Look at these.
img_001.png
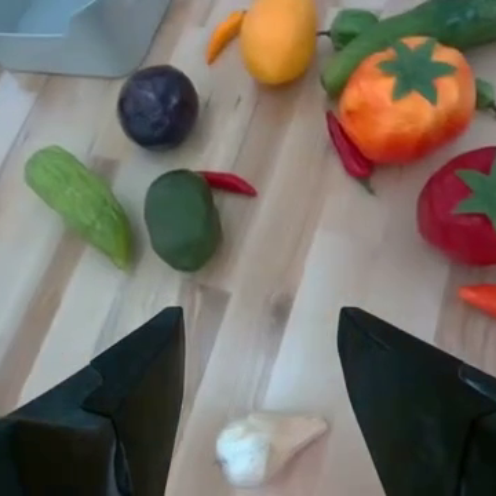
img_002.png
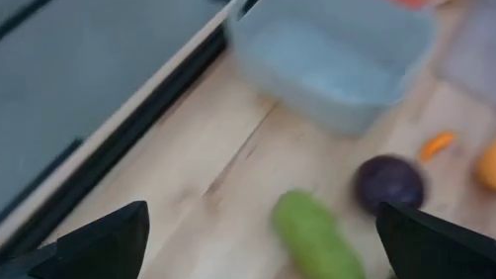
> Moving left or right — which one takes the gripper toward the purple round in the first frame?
Left.
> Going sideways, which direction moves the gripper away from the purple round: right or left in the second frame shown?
Left.
